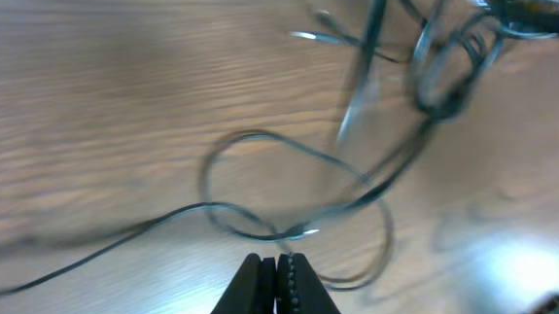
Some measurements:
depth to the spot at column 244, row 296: 67 mm.
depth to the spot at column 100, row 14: 349 mm.
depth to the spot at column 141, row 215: 327 mm.
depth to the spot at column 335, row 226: 406 mm.
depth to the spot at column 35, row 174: 299 mm.
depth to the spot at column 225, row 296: 67 mm.
